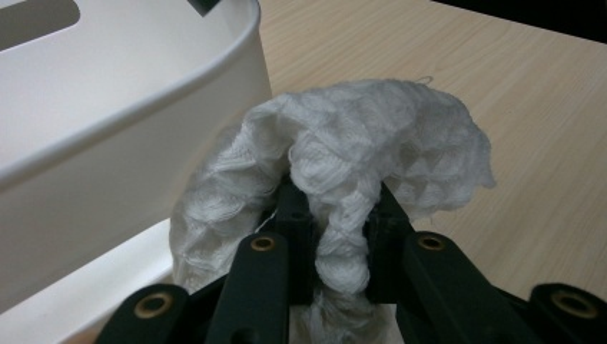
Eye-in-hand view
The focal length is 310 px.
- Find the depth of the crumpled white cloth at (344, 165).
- 3.2 in
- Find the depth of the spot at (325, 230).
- 3.3 in
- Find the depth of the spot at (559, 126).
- 9.4 in
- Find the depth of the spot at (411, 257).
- 2.7 in
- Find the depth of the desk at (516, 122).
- 9.7 in
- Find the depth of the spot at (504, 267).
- 7.1 in
